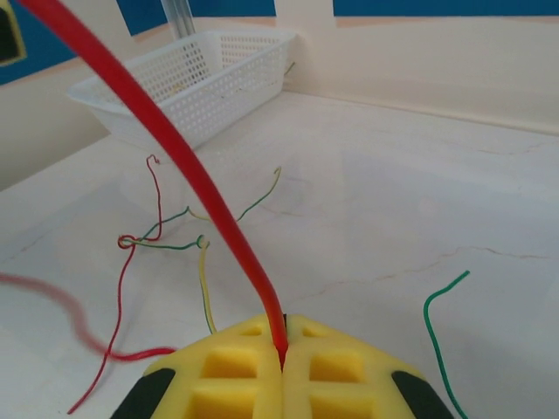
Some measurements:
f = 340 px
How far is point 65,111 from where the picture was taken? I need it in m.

It's roughly 0.658 metres from the lens.

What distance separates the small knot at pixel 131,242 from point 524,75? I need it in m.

Roughly 0.536 metres.

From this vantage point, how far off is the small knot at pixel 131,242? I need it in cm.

It's about 40.7 centimetres away.

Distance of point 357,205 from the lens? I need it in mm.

Looks like 389 millimetres.

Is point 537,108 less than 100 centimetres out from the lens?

yes

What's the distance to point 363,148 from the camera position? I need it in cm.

47.7 centimetres or so.

